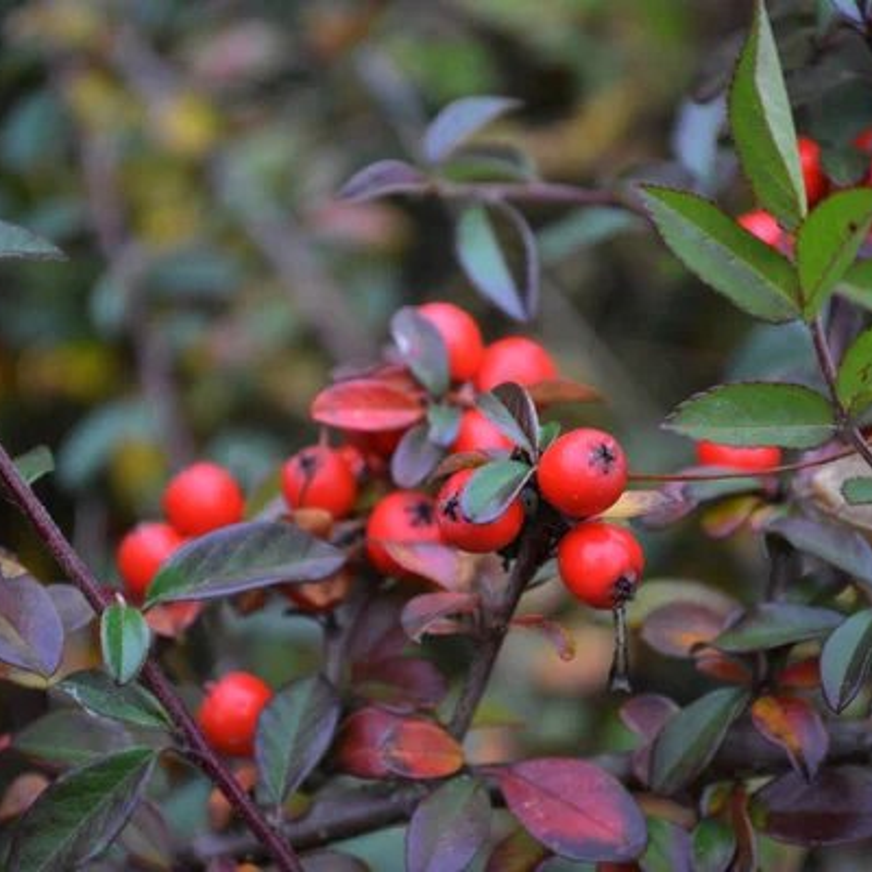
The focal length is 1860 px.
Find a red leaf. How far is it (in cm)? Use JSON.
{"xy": [576, 809], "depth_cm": 17.3}
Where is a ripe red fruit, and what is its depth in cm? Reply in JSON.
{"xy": [583, 471], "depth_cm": 16.0}
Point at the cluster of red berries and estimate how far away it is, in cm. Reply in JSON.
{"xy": [825, 188], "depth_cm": 20.0}
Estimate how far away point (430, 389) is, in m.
0.19
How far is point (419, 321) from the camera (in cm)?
19.4
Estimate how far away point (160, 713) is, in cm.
16.8
